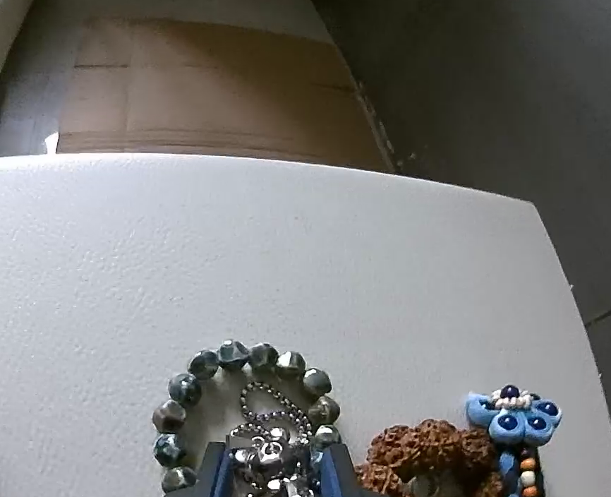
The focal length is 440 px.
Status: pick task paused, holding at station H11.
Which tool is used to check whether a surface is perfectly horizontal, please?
A spirit level
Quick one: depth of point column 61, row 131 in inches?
about 27.7 inches
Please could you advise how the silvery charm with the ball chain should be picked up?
Gently, without snagging the chain
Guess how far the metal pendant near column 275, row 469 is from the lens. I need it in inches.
about 4.4 inches
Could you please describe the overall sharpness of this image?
Slightly soft and grainy
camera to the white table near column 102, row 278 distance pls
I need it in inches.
about 5.1 inches
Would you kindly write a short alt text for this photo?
A gripper reaches over beaded bracelets and a metal charm on a white table.
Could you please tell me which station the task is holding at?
The task is holding at station H11.
